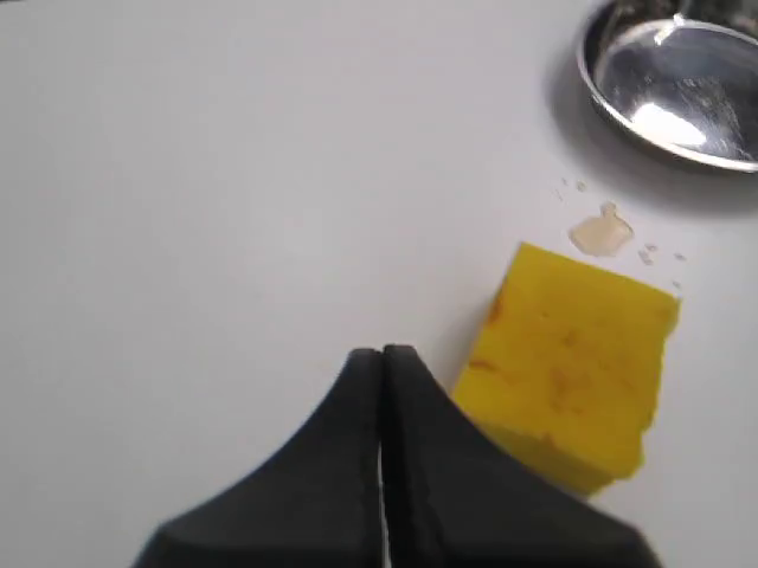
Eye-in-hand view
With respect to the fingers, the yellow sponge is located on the right.
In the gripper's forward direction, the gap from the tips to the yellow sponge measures 18 centimeters.
